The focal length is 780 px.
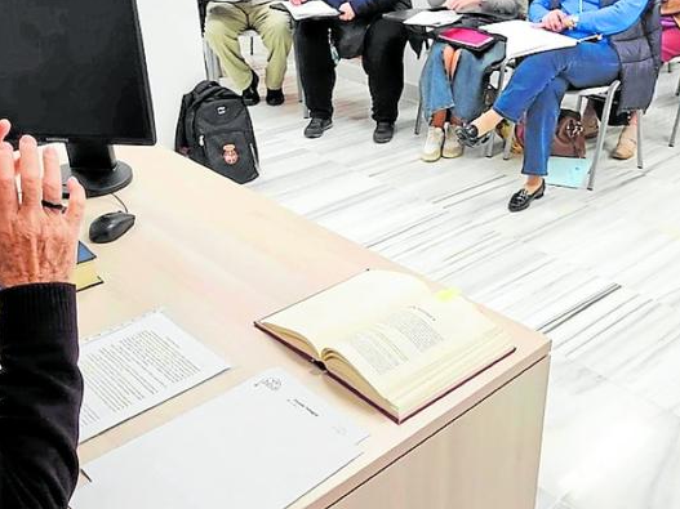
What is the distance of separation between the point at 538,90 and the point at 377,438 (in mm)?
2719

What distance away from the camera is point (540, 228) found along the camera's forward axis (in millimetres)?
3307

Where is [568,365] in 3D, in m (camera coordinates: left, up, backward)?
(-0.68, -0.34, -2.46)

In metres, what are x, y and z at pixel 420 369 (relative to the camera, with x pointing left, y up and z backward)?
(-0.11, -0.16, -1.11)

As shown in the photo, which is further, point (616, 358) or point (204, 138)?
point (204, 138)

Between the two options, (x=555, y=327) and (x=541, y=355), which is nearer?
(x=541, y=355)

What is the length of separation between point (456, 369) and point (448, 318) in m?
0.10

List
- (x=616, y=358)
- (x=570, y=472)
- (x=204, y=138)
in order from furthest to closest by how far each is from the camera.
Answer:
(x=204, y=138)
(x=616, y=358)
(x=570, y=472)

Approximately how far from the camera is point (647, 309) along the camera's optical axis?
2.75m

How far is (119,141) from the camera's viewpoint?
5.63ft

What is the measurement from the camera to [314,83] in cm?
443

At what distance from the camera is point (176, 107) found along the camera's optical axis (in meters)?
3.52

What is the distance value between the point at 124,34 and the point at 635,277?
6.85 feet

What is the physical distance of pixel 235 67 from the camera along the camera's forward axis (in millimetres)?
4737

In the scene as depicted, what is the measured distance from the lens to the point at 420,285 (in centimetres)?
130

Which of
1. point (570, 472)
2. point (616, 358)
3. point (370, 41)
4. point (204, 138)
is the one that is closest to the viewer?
point (570, 472)

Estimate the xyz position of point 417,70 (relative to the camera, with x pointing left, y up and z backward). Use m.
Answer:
(-0.46, 1.14, -4.84)

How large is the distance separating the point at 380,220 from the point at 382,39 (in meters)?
1.29

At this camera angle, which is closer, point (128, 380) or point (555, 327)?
point (128, 380)

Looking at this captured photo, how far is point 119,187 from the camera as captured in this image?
5.76ft

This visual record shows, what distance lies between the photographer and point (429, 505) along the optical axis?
115 centimetres

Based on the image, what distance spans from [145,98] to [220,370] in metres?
0.78

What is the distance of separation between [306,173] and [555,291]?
148 centimetres
